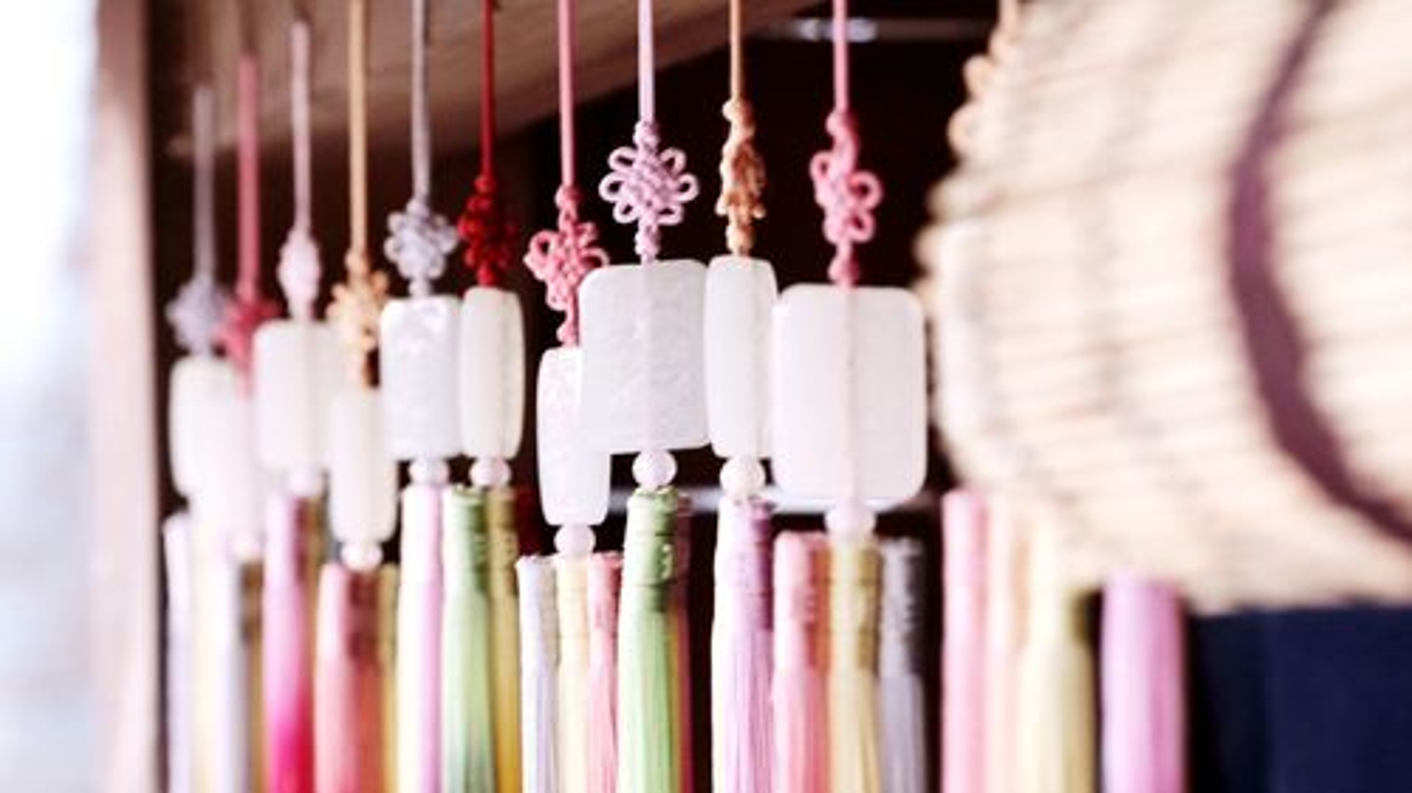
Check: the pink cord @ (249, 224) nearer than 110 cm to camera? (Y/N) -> Y
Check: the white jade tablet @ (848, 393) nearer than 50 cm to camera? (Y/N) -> N
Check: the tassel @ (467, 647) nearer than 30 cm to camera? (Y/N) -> N
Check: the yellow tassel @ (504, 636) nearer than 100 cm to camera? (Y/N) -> Y
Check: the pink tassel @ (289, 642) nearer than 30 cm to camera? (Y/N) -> N
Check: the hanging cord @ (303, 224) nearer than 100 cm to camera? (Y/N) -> Y
